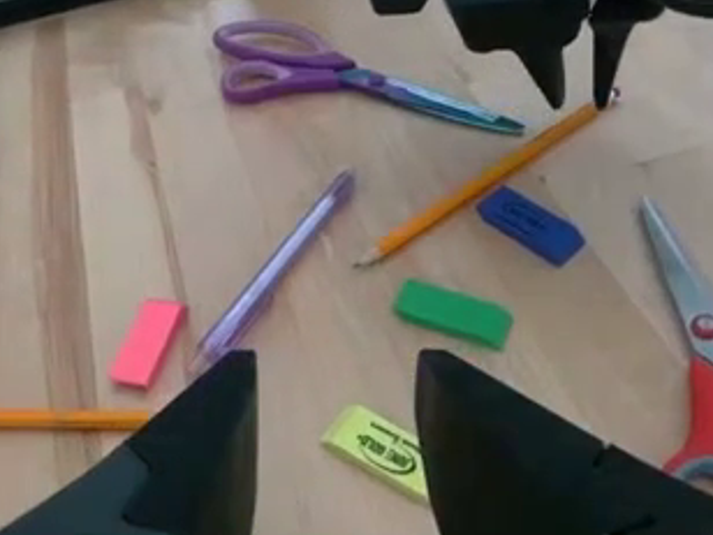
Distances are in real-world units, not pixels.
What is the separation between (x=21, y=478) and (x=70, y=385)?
0.147ft

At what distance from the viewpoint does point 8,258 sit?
0.373m

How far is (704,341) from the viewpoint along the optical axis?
31.8cm

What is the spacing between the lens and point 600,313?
0.335 metres

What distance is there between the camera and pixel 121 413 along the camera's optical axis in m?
0.306

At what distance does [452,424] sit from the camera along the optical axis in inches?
3.62

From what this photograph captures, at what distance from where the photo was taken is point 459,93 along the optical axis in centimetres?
44.2

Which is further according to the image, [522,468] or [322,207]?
[322,207]

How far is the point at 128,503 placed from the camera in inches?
2.42

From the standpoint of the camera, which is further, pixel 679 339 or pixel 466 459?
pixel 679 339

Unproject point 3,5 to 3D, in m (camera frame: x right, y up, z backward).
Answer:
(-0.262, 0.194, -0.523)

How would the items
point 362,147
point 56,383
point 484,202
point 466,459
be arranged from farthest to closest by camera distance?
point 362,147 → point 484,202 → point 56,383 → point 466,459

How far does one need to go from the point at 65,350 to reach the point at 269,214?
12.2cm

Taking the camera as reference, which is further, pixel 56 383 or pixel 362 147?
pixel 362 147

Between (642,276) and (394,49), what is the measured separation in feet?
0.712

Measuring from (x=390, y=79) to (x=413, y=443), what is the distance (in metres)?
0.231

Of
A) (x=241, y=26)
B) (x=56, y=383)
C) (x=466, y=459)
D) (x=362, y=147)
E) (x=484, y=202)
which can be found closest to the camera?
(x=466, y=459)

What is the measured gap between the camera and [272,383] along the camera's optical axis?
317 mm

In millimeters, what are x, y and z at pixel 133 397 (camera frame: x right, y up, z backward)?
(-97, -56, -315)

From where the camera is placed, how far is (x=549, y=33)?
302 mm

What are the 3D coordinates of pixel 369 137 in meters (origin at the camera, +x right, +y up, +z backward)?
(0.006, 0.072, -0.421)

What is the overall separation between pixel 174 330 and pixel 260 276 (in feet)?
0.154

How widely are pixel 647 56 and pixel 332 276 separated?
0.795 ft
